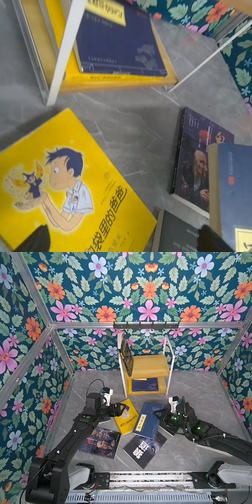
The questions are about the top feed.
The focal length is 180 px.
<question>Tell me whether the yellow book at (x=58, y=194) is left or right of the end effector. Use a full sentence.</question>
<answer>Relative to the end effector, the yellow book at (x=58, y=194) falls on the left.</answer>
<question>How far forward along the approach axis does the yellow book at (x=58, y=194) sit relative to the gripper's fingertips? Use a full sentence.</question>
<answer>The fingertips would draw level with the yellow book at (x=58, y=194) after a forward move of 101 millimetres.</answer>
